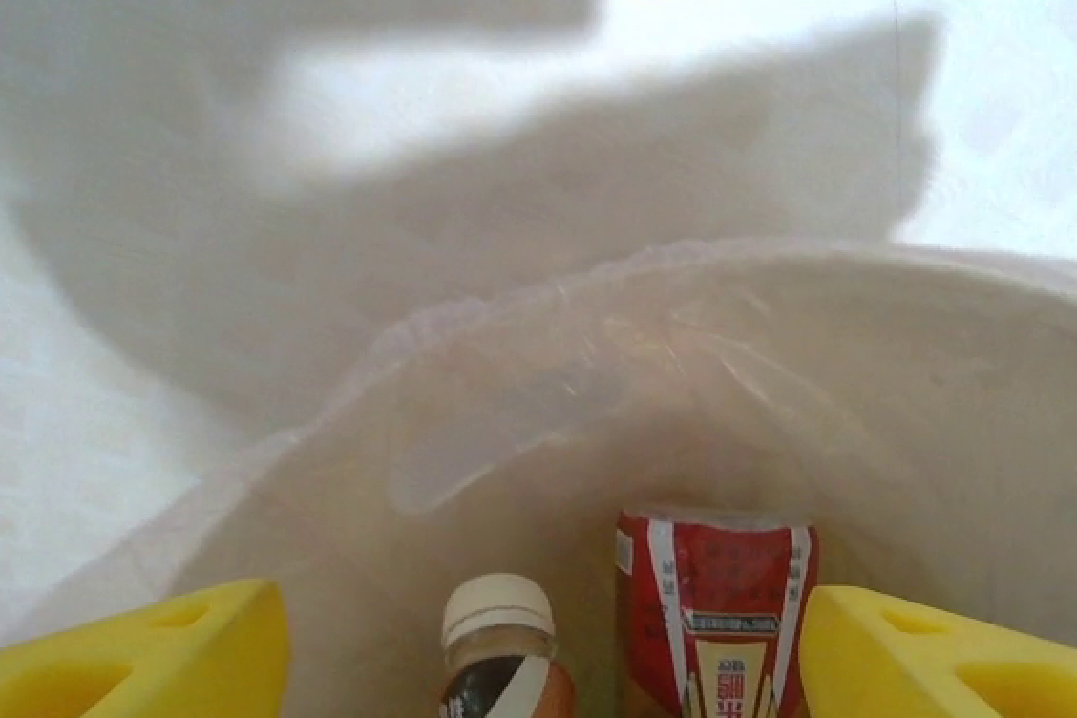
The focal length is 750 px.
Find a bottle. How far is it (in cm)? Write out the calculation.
Pixel: (508, 697)
Opposite edges: (449, 679), (570, 679)
Size in pixels = 570 - 449 = 121 px
Physical size ~ 3.2 cm
Depth = focal length * physical size / size in pixels = 750 * 3.2 / 121 = 19.8 cm
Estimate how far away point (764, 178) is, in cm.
29.9
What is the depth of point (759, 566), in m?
0.219
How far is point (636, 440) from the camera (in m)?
0.253
